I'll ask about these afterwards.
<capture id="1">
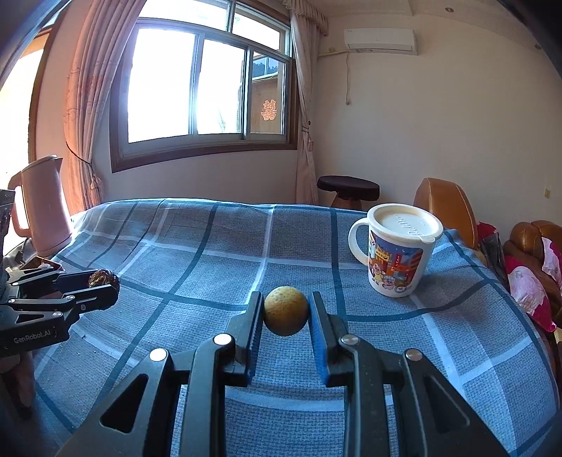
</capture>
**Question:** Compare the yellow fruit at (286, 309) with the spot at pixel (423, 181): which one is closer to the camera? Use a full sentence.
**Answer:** Of the yellow fruit at (286, 309) and the spot at pixel (423, 181), nearest the camera position is the yellow fruit at (286, 309).

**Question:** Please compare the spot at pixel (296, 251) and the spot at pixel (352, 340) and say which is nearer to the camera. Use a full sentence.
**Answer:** Between the spot at pixel (296, 251) and the spot at pixel (352, 340), the one closer to the camera is the spot at pixel (352, 340).

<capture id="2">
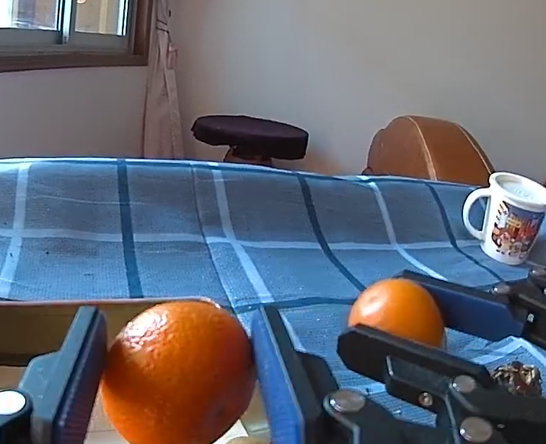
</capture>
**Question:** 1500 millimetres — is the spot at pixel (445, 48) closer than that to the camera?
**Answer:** No.

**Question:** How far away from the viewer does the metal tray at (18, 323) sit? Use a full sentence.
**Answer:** The z-distance from the camera to the metal tray at (18, 323) is 217 millimetres.

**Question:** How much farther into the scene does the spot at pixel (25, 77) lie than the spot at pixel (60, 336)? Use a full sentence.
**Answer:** Compared with the spot at pixel (60, 336), the spot at pixel (25, 77) is farther from the lens by 1099 millimetres.

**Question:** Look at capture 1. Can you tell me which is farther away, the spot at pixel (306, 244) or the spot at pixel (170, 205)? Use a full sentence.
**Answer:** Of the spot at pixel (306, 244) and the spot at pixel (170, 205), the more remote from the camera is the spot at pixel (170, 205).

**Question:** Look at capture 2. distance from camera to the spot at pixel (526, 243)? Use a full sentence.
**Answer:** From where the picture was taken, the spot at pixel (526, 243) is about 522 millimetres away.

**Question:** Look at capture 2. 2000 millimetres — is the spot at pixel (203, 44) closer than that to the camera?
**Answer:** No.

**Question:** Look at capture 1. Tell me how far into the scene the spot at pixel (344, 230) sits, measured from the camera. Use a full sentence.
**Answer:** Seen from the camera, the spot at pixel (344, 230) lies at a depth of 331 millimetres.

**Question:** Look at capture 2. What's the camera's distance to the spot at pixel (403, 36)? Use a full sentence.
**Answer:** The spot at pixel (403, 36) has a depth from the camera of 2359 millimetres.

